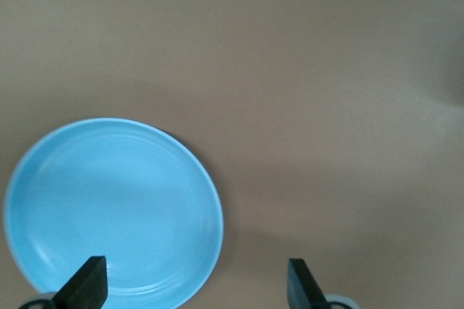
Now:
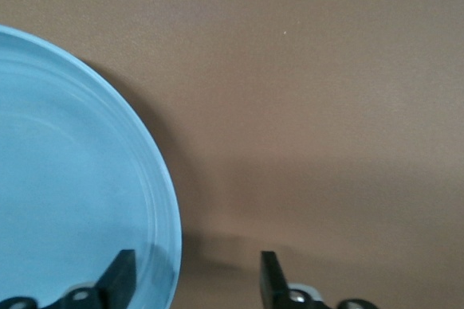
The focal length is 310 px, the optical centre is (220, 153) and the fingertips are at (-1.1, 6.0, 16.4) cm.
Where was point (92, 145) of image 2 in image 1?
[171, 177]
